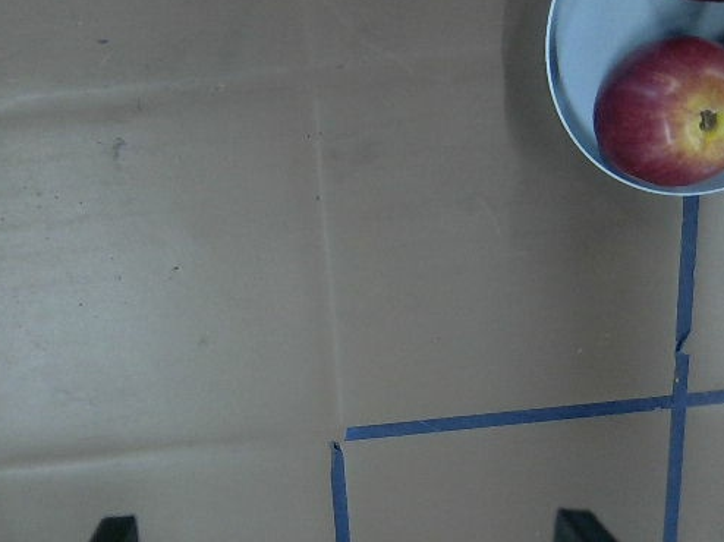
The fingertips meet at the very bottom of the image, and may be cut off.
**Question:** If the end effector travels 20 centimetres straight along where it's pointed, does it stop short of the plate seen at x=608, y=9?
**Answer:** Yes.

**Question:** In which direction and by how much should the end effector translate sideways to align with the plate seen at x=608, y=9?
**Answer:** 17.1 centimetres to the right.

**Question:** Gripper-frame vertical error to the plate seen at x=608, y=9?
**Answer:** 19.6 centimetres up.

